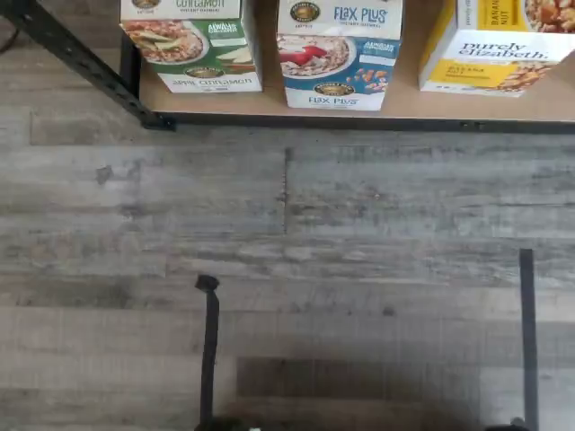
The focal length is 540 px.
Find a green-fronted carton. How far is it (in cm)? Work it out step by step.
Pixel: (190, 45)
Edge pixels: (137, 46), (257, 46)
Size in pixels = 257 - 137 = 120 px
Physical size ~ 13.6 cm
Depth = focal length * physical size / size in pixels = 540 * 13.6 / 120 = 61.2 cm
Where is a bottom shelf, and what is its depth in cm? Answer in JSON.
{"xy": [408, 101], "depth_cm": 73.4}
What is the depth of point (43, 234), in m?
0.83
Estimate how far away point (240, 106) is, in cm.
74.5
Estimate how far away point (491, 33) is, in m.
0.54
